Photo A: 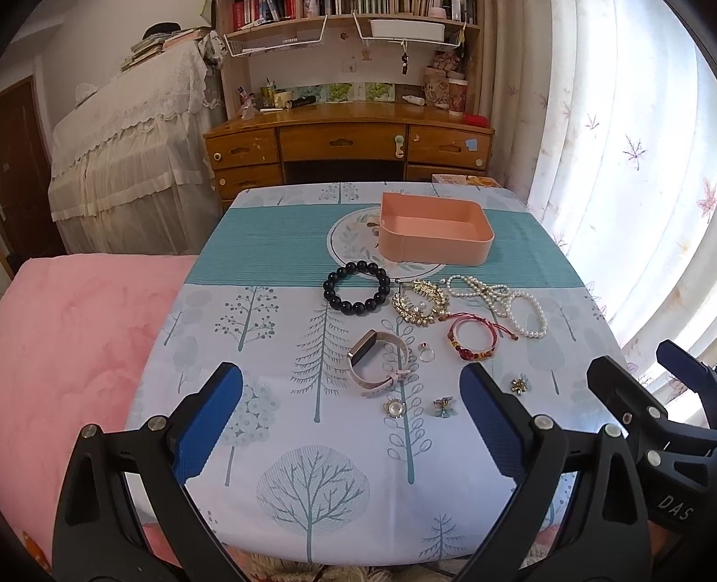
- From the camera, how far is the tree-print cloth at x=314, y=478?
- 206 mm
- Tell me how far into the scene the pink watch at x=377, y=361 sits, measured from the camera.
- 291 mm
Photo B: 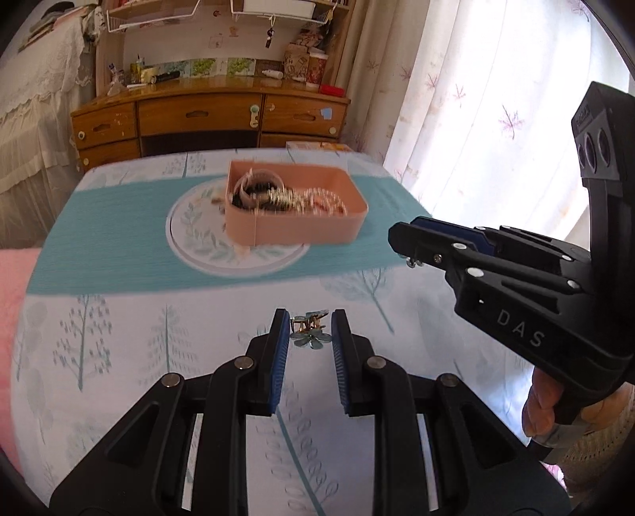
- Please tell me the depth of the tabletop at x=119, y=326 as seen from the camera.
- 169 mm
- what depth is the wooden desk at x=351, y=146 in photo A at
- 952 mm
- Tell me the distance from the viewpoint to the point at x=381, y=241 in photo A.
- 400 mm
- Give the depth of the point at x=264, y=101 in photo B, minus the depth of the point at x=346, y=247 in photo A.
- 338 mm
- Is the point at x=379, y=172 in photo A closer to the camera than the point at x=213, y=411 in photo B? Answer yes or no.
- no
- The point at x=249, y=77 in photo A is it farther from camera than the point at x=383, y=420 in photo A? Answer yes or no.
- yes
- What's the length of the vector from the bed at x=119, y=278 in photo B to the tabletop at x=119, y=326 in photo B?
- 60 mm
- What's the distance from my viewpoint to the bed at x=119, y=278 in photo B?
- 203 mm
